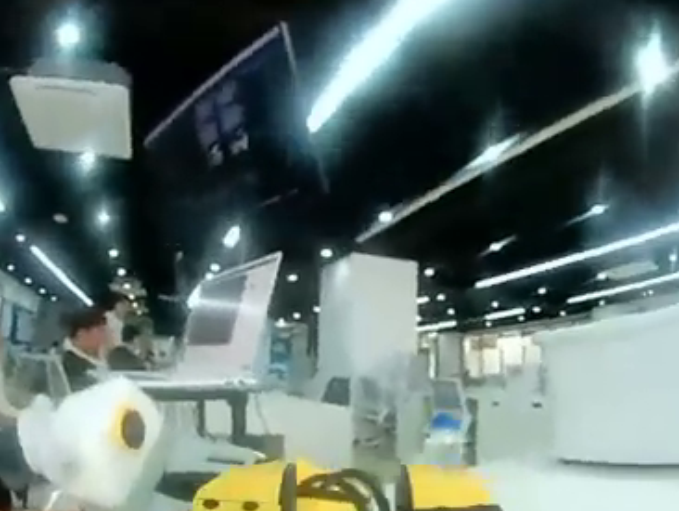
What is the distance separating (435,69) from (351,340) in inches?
133.99

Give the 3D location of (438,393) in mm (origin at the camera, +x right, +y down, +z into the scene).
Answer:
(878, 1218, 3264)

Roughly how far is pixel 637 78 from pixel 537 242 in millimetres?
3119

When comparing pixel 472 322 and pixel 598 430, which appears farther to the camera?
pixel 472 322

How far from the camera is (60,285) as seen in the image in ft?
16.341

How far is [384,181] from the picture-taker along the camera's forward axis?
13.148 ft

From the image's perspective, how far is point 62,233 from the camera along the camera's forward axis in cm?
458.6

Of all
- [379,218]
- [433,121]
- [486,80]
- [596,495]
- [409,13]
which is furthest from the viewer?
[379,218]

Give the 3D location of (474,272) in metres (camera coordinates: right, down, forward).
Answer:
(1.893, 0.225, 5.312)

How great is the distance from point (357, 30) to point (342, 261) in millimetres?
3521

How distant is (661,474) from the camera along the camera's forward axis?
0.396 m

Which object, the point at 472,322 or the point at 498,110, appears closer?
the point at 498,110

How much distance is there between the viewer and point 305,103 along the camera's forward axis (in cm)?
69.7

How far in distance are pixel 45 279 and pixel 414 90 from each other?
19.051 ft

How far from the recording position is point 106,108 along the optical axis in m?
2.239

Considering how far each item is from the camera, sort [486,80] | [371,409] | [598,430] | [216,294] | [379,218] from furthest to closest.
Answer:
[379,218] > [371,409] > [486,80] > [216,294] > [598,430]

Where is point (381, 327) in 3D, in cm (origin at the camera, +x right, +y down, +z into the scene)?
(54.5, 94.6, 506.6)

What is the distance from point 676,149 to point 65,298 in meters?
7.993

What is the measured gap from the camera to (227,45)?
233.5cm

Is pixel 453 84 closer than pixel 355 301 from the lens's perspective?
Yes

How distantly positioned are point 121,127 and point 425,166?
2.716 m

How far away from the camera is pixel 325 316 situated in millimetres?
5460

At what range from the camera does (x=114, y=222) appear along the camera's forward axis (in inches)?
173.41
